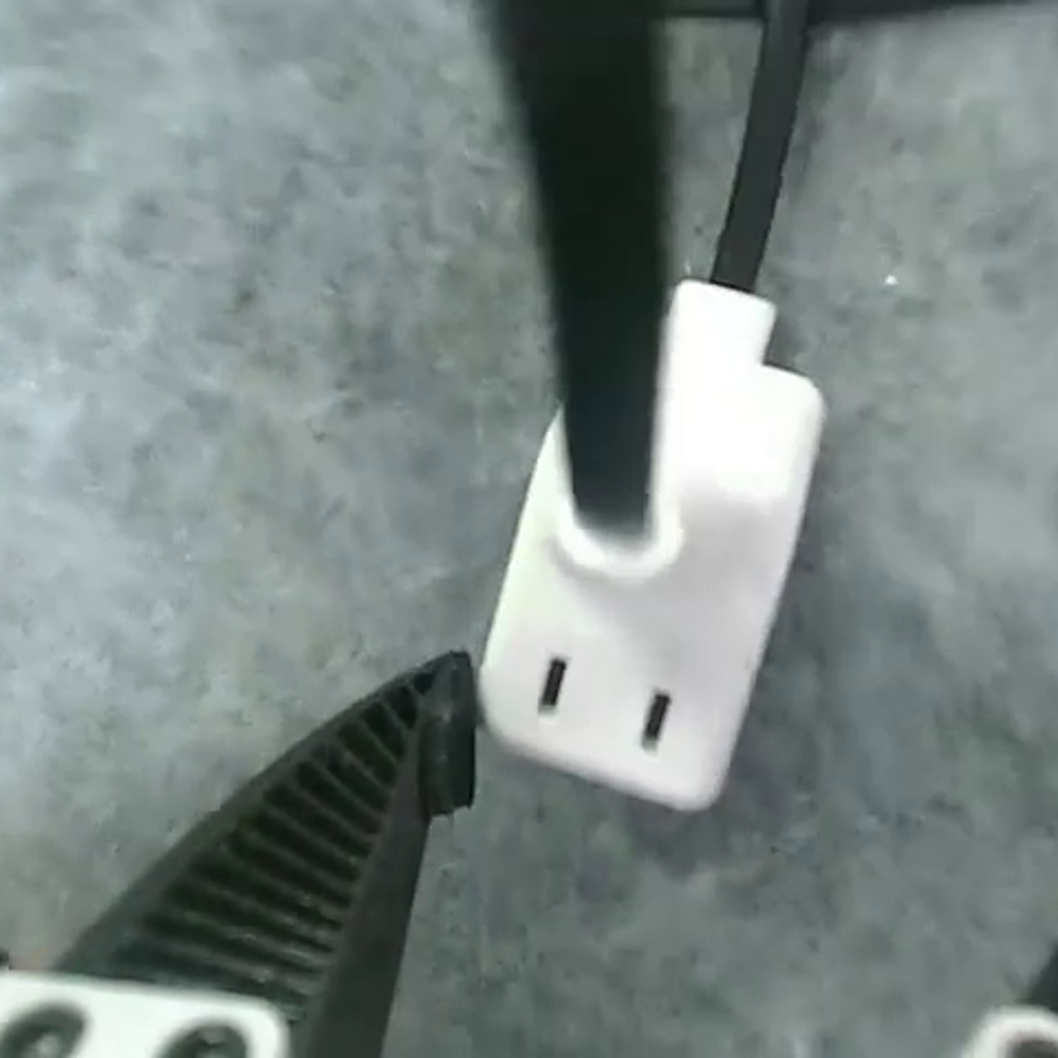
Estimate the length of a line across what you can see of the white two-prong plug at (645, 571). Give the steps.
True size ≈ 5.7 cm
Endpoints: (587, 777), (726, 290)
Size in pixels = √((726 - 587)² + (777 - 290)²) = 506 px
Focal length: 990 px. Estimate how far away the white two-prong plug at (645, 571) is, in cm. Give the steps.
Depth = focal length · true size / size in pixels = 990 · 5.7 / 506 = 11.2 cm
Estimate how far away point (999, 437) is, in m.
0.117
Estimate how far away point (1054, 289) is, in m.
0.114
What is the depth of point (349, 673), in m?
0.137
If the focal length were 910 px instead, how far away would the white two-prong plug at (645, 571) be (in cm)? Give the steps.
Depth = focal length · true size / size in pixels = 910 · 5.7 / 506 = 10.3 cm
